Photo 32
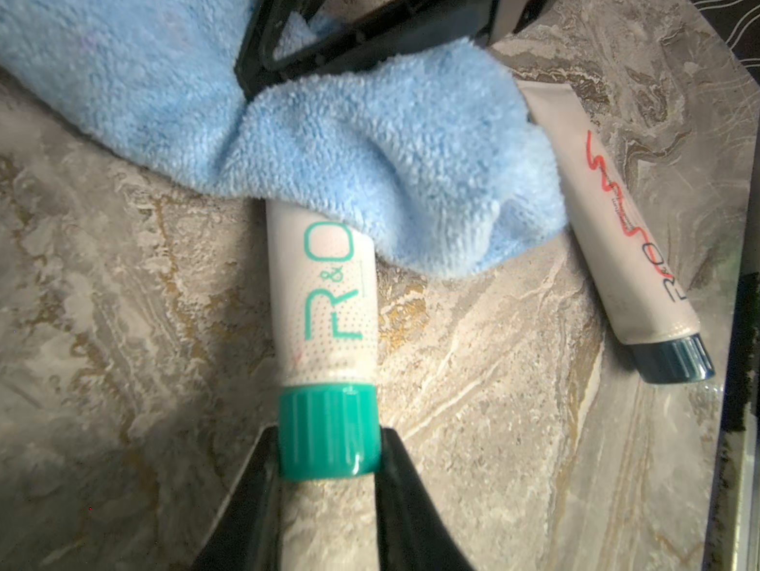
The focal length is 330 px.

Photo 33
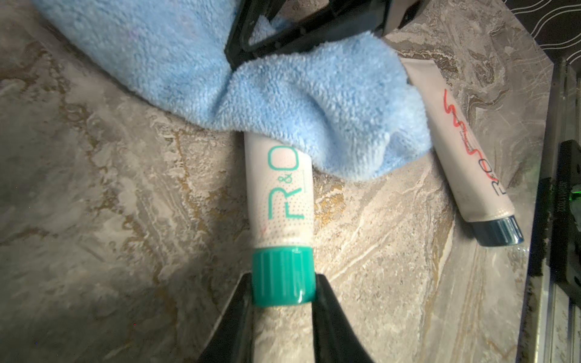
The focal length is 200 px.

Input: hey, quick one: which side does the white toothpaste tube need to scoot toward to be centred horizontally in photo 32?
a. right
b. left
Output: b
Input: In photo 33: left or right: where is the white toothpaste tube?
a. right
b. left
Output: a
